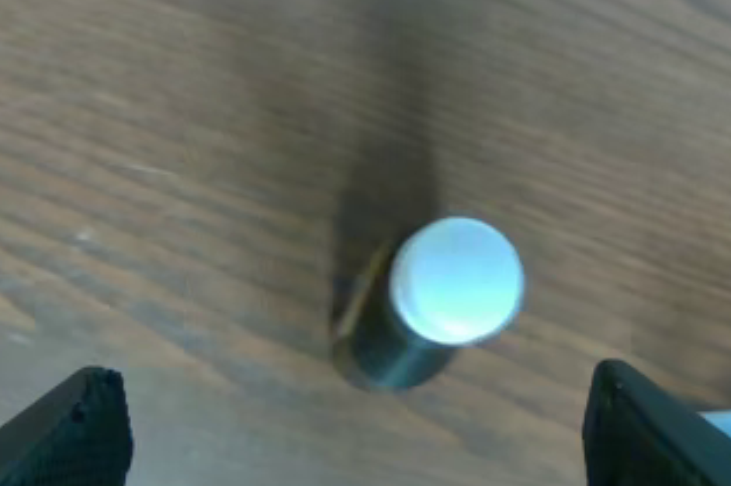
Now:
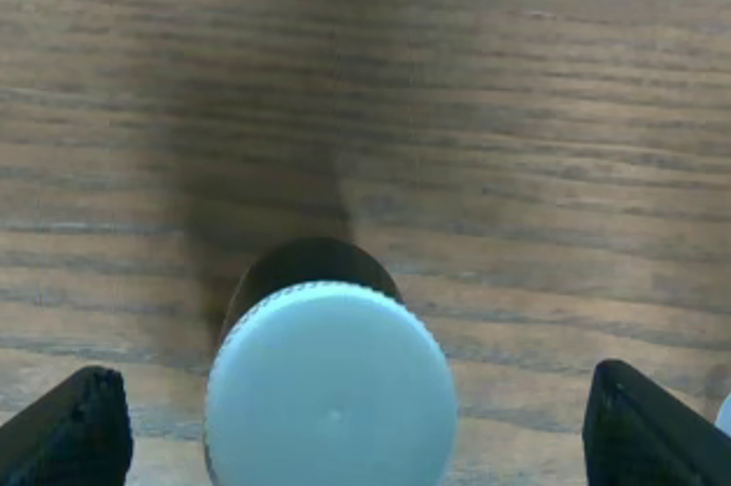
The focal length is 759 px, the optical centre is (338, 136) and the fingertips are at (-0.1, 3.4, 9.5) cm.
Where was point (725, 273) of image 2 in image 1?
[679, 345]
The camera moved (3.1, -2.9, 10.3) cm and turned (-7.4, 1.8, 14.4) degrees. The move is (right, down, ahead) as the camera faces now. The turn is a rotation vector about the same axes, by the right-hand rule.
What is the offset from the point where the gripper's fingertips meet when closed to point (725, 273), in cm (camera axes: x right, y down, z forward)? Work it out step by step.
In image 1: (679, 345)
Lens distortion: small
With the camera's turn undone = (679, 345) rotated by (7.4, -1.8, -14.4) degrees = (672, 157)
Disparity in y = 157 − 273 = -116 px
Pixels from centre = 157 − 136 = 21 px
Depth = (focal length × move down − pixels from centre × move ahead) / disparity = (759 × (-2.9) − 21 × 10.3) / (-116) = (-2201.1 − 216.3) / (-116) = -2417.4 / (-116) = 20.8 cm
Right of the camera = (x − centre x) × depth / focal length = (725 − 338) × 20.8 / 759 = 10.6 cm
Down from the camera = (y − centre y) × depth / focal length = (273 − 136) × 20.8 / 759 = 3.8 cm
Offset = (right, down, depth) − fingertips = (10.6, 3.8, 20.8) − (-0.1, 3.4, 9.5) = (10.7, 0.4, 11.3) cm
Between the fingers? no
